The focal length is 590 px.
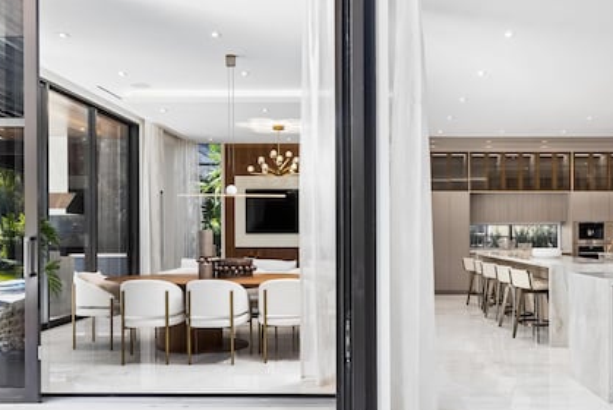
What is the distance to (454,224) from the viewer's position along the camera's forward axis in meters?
10.4

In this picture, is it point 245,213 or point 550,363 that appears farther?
point 245,213

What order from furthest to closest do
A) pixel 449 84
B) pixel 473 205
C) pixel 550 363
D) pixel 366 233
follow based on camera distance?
1. pixel 473 205
2. pixel 449 84
3. pixel 550 363
4. pixel 366 233

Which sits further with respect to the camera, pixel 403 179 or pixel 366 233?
pixel 403 179

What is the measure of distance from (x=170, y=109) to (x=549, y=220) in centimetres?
677

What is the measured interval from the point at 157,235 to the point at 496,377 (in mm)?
5660

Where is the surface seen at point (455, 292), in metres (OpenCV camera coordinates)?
(2.65, 1.55, 10.27)

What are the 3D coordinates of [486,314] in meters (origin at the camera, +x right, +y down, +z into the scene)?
(2.34, 1.42, 7.48)

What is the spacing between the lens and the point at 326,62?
4.05 meters

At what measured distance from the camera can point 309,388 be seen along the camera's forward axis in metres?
3.89

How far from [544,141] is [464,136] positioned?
143 cm

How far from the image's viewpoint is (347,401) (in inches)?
81.2

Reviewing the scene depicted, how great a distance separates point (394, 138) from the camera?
328 cm

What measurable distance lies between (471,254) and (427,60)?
4.92 m

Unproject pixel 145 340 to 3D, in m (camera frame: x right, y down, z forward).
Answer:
(-1.55, 1.32, 5.80)

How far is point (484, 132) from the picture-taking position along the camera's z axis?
9979 mm

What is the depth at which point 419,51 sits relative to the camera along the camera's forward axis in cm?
328

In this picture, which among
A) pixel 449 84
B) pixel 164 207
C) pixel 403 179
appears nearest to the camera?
pixel 403 179

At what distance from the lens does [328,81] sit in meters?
4.02

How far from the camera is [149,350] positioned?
5.38 metres

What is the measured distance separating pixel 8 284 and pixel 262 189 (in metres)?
6.05

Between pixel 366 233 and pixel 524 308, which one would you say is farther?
pixel 524 308

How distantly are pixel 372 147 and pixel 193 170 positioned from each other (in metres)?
8.05
